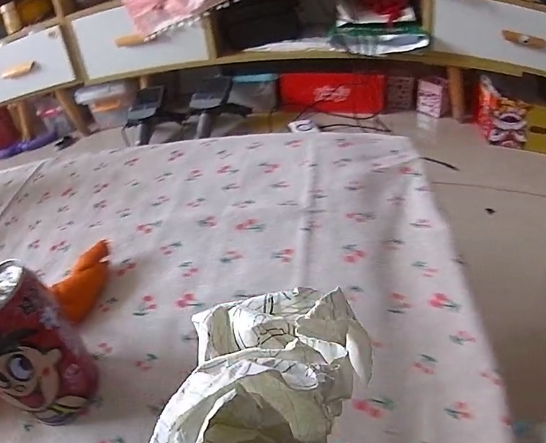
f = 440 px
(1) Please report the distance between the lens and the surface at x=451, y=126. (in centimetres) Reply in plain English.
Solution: Along the camera's viewing axis, the surface at x=451, y=126 is 111.9 centimetres out.
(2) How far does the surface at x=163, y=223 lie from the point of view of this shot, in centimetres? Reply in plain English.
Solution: Measured from the camera, the surface at x=163, y=223 is 33.2 centimetres away.
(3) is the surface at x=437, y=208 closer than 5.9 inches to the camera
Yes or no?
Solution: No.
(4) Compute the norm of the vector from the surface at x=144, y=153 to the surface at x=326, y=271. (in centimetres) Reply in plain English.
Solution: The 3D distance between the surface at x=144, y=153 and the surface at x=326, y=271 comes to 24.6 centimetres.
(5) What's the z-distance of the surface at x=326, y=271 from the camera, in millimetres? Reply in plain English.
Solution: The depth of the surface at x=326, y=271 is 274 millimetres.
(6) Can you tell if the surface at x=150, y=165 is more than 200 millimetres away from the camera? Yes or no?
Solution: Yes.
